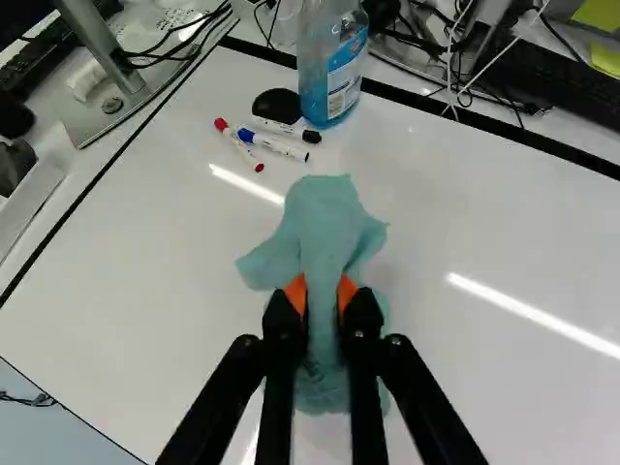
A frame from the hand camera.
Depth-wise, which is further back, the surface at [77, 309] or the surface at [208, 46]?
The surface at [208, 46], by depth.
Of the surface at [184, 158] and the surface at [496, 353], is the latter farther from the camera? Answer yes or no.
no
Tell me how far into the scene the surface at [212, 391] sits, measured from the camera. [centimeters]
I'd estimate 9.7 cm.
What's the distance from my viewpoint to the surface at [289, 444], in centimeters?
Looks like 8.1 cm.
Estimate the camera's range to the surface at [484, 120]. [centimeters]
The depth is 38.1 cm.
